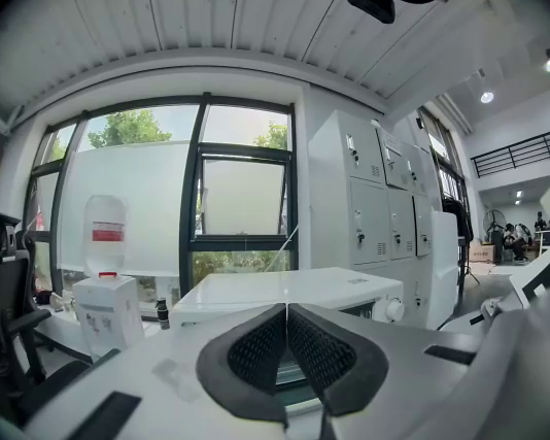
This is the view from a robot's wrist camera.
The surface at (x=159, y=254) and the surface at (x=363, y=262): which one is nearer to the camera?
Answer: surface at (x=363, y=262)
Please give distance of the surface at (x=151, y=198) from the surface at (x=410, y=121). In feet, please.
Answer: 11.6
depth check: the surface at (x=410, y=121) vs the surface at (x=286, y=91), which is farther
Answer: surface at (x=410, y=121)
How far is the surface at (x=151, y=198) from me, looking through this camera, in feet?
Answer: 3.7
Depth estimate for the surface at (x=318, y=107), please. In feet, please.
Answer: 4.3
